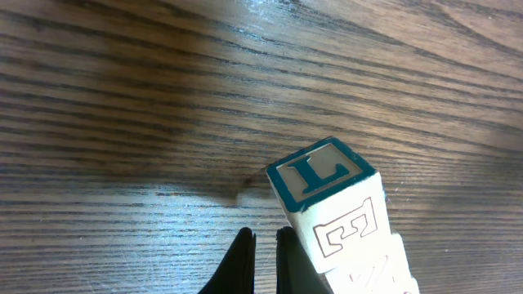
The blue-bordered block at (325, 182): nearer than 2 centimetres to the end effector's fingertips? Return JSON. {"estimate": false}
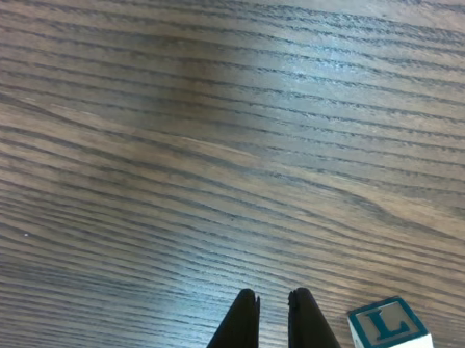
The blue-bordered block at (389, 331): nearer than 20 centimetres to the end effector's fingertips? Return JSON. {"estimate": true}
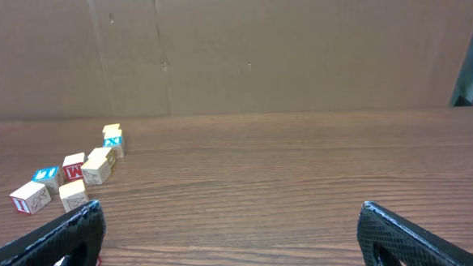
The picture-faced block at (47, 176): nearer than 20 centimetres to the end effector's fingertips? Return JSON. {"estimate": false}
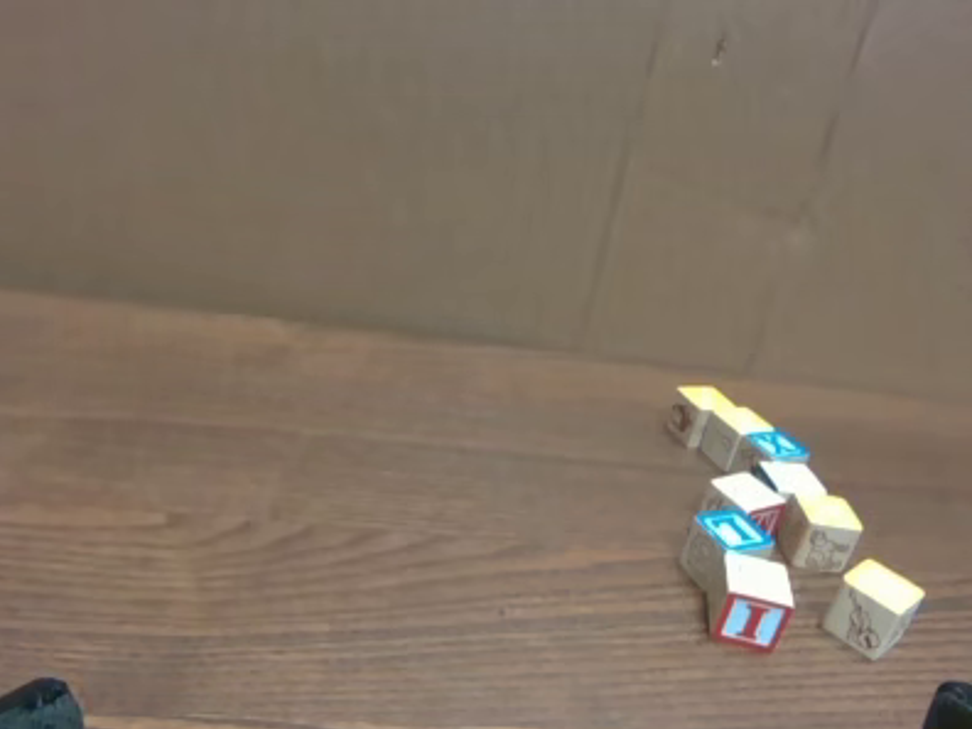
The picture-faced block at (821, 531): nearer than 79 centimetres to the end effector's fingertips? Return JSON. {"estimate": true}
